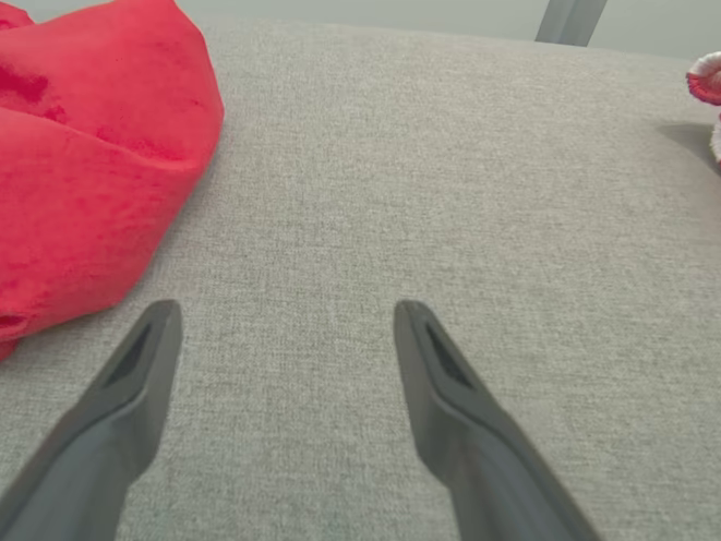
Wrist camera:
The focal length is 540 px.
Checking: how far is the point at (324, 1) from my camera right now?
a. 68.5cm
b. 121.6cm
a
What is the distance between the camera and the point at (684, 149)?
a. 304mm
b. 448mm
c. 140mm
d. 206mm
a
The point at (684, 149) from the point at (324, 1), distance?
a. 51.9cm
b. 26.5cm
a
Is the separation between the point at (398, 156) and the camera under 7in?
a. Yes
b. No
b
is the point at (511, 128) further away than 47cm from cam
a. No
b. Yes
a
